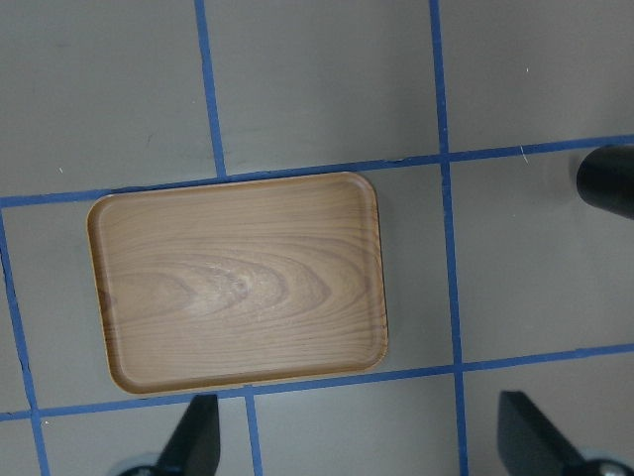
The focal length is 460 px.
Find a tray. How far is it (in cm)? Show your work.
Position in the image: (248, 282)
Edges: (98, 297), (381, 269)
Apparent size = sqrt((381 - 98)^2 + (297 - 269)^2) = 284 px
Actual size ≈ 31.5 cm
Distance from the camera = focal length * actual size / apparent size = 460 * 31.5 / 284 = 51.0 cm
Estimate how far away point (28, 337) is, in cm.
51.1
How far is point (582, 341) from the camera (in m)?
0.54
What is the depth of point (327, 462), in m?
0.54
